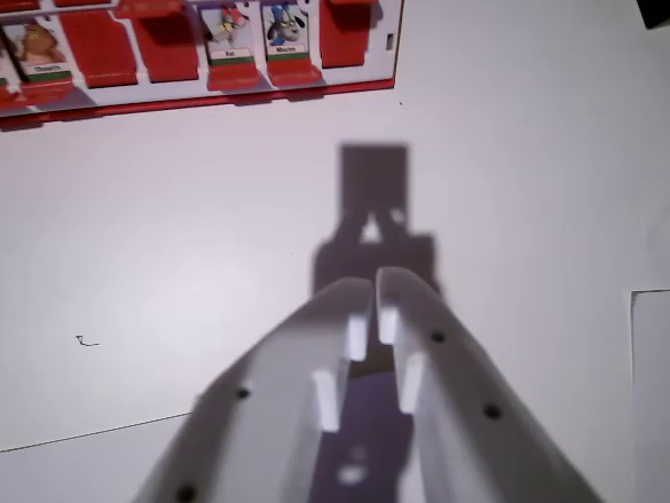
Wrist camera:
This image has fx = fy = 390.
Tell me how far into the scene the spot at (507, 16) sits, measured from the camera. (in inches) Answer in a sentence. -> I'd say 10.5 inches.
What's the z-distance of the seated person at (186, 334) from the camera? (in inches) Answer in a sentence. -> I can't answer that: there isn't a seated person in the photo.
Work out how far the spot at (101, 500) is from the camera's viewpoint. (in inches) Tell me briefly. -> Maybe 8.7 inches.
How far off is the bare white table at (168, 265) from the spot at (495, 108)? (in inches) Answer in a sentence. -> It comes to 9.1 inches.
